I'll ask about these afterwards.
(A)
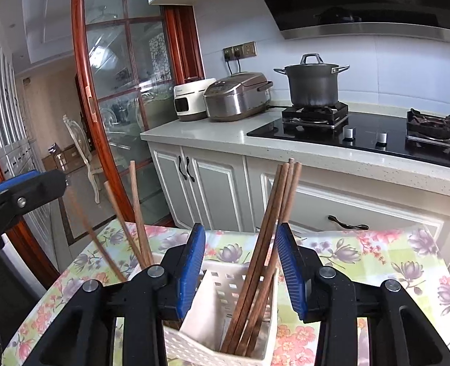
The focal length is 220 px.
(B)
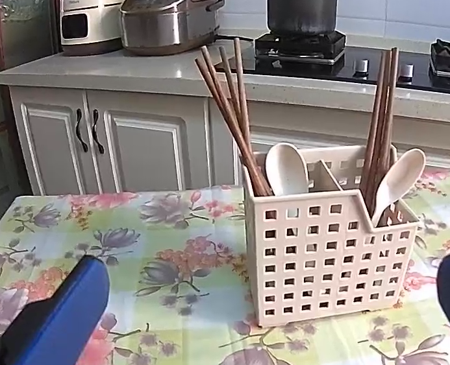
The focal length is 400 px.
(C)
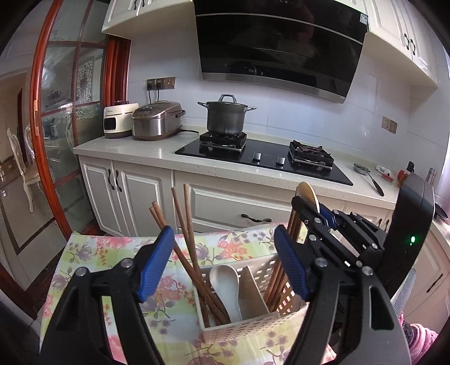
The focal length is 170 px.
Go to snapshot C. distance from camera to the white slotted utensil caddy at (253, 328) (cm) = 17
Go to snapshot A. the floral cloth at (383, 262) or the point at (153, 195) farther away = point at (153, 195)
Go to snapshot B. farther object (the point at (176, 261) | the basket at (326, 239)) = point at (176, 261)
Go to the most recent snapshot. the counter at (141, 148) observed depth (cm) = 78
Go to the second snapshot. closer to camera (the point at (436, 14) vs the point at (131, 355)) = point at (131, 355)
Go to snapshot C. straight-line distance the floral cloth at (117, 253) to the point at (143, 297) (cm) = 38
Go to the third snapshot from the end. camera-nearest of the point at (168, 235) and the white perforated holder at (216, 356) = white perforated holder at (216, 356)
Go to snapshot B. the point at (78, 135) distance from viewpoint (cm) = 112
